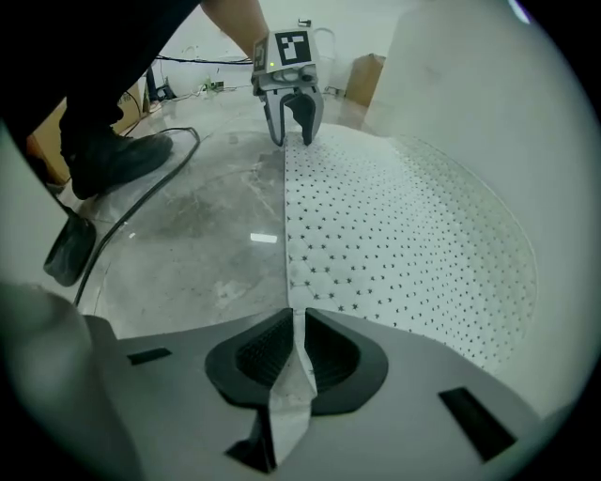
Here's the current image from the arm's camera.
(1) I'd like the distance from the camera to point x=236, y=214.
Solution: about 15.5 cm
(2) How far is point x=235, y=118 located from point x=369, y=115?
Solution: about 59.1 cm
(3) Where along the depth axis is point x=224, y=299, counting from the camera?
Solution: about 11.0 cm
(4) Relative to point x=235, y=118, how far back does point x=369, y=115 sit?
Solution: about 16.6 cm
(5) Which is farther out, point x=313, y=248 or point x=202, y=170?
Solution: point x=202, y=170
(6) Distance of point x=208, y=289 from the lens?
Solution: about 11.2 cm
